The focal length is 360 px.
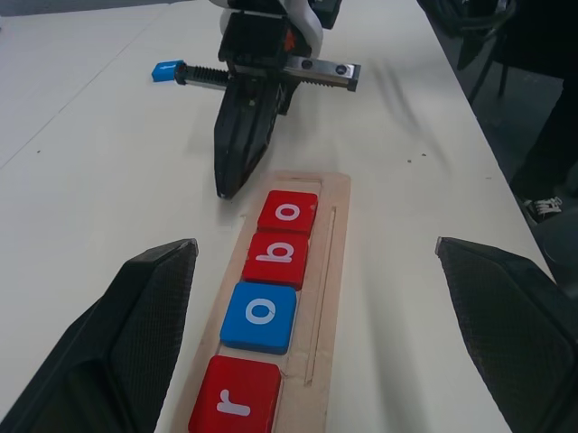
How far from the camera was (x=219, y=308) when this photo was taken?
175mm

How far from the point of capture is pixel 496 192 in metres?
0.223

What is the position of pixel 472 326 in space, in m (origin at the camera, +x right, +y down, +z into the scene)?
(0.044, 0.025, 0.086)

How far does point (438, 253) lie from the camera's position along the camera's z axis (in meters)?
0.104

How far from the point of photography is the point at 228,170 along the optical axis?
208 millimetres

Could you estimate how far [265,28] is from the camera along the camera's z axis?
19.5 cm

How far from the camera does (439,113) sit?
11.44 inches

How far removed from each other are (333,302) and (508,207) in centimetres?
13.0

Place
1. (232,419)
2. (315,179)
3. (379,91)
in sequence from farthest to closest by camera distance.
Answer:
(379,91) > (315,179) > (232,419)

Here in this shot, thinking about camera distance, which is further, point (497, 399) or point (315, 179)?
point (315, 179)

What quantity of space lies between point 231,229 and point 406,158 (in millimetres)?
136

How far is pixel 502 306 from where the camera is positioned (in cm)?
7.5

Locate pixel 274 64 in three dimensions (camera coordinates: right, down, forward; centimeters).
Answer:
(-0.9, -8.8, 19.3)

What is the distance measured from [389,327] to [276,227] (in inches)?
3.02

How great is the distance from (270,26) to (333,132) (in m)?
0.104

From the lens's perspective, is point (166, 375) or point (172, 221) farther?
point (172, 221)

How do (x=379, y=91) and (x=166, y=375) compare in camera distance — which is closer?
(x=166, y=375)

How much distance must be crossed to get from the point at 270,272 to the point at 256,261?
11 mm

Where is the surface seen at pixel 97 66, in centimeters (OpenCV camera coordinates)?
(-23.8, -19.3, 42.5)

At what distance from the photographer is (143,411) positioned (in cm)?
6.7

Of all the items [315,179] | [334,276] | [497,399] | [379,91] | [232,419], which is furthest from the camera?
[379,91]

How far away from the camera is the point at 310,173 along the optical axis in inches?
9.46

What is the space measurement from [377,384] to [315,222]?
9.2 cm
